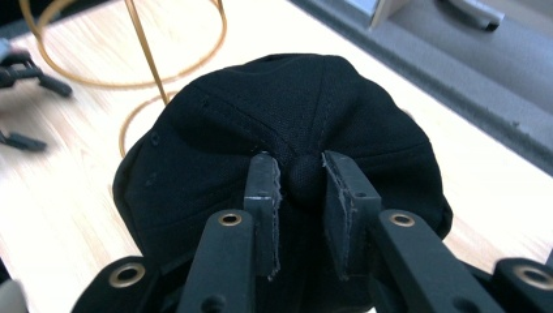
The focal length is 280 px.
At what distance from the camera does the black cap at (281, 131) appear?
Estimated at 4.5 in.
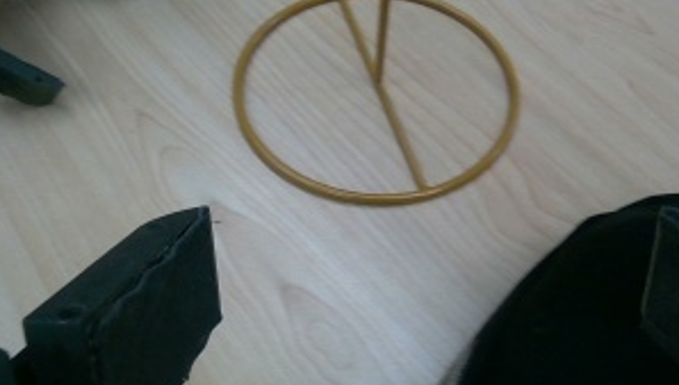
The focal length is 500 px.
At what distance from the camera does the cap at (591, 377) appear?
Estimated at 5.6 in.
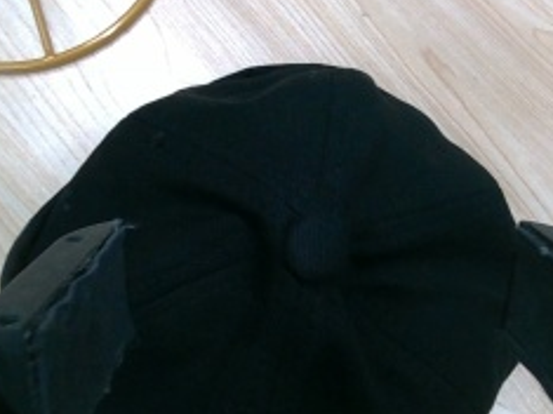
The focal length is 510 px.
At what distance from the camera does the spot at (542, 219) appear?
Estimated at 9.8 in.
